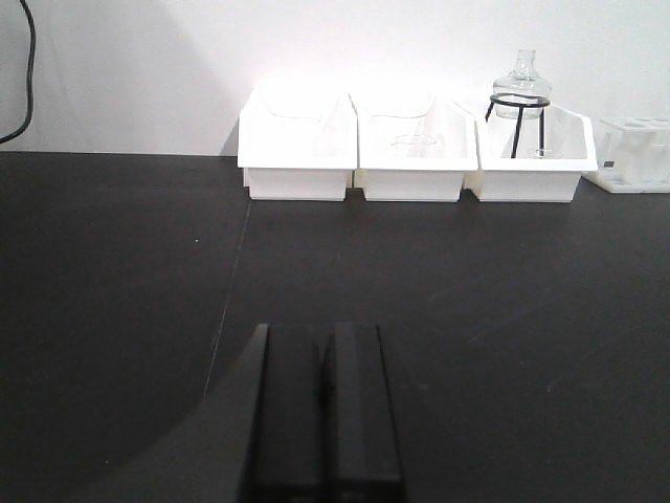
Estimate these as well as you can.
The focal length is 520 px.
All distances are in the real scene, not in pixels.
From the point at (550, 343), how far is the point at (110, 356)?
344 mm

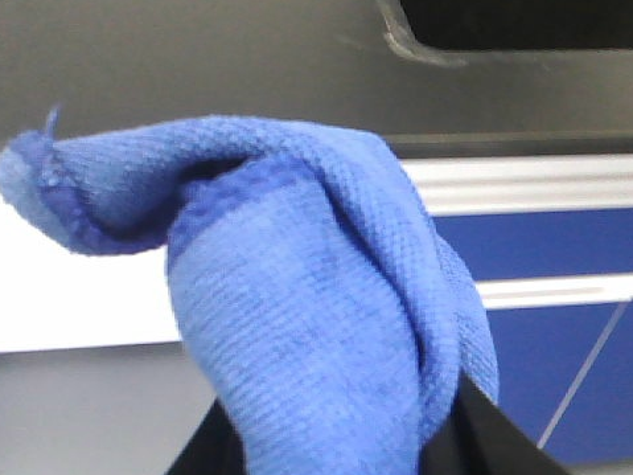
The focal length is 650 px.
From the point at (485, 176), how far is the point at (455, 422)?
494 mm

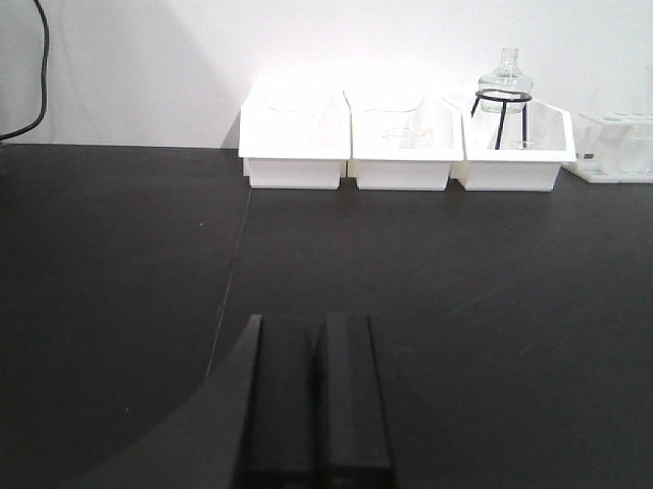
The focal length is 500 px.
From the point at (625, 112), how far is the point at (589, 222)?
392 mm

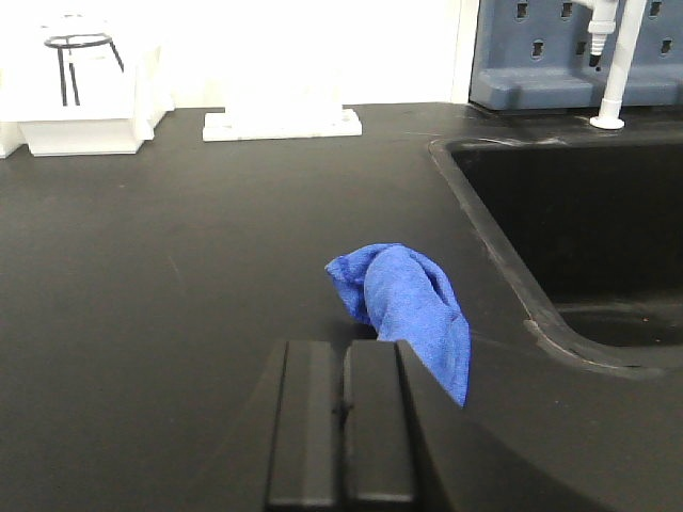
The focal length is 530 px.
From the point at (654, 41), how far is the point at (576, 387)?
738 mm

